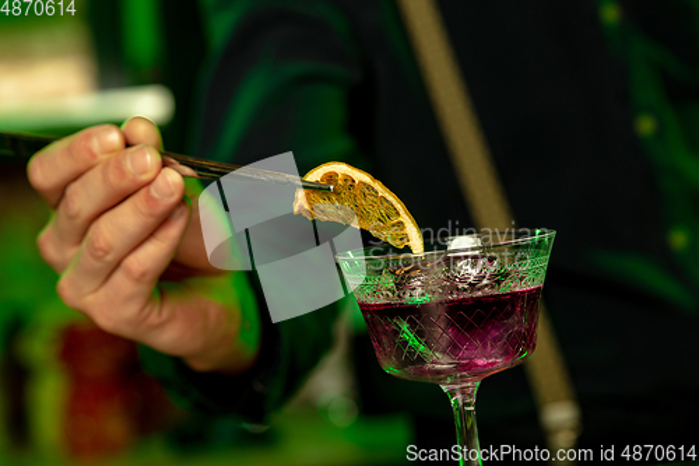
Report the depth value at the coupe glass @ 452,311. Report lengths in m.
The coupe glass @ 452,311 sits about 0.372 m away.

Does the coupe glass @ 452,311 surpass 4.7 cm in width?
Yes

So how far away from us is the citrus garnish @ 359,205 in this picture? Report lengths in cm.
38.7 cm or so.

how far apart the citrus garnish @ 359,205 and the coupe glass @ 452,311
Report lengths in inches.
approx 2.4 in

